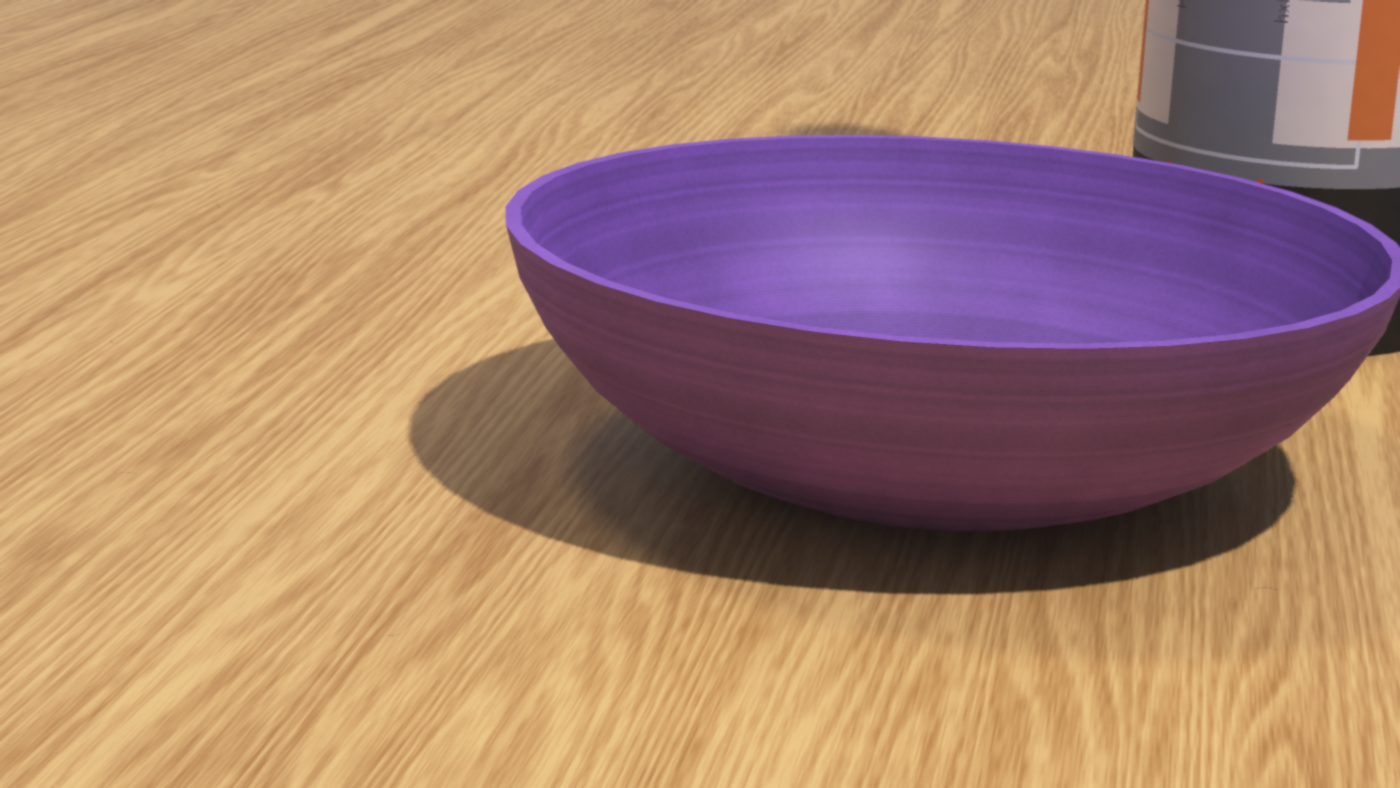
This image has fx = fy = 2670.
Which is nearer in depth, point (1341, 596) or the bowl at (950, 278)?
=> point (1341, 596)
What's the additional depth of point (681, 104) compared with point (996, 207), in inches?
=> about 11.6 inches
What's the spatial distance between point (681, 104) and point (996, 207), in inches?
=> about 12.1 inches
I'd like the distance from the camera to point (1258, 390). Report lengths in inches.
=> about 17.9 inches
